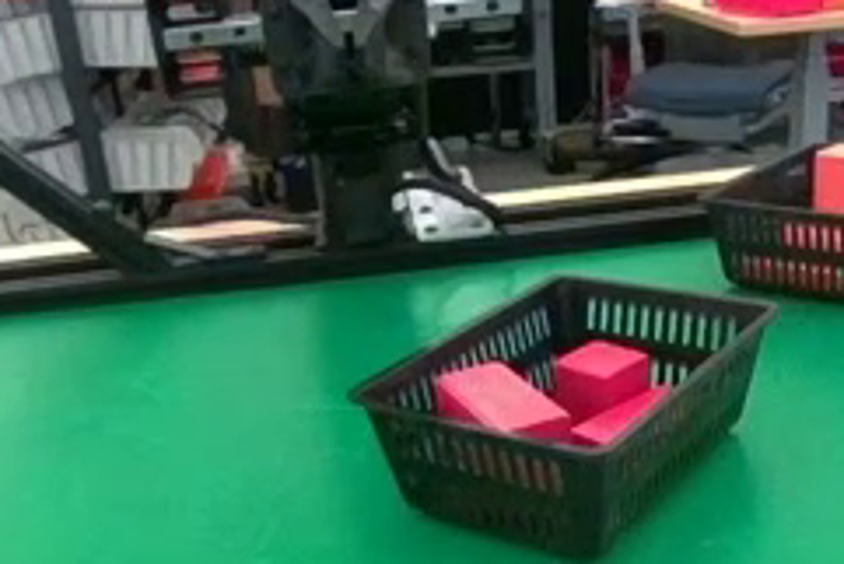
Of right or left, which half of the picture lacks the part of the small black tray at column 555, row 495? Left
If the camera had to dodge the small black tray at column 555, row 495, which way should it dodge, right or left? Left
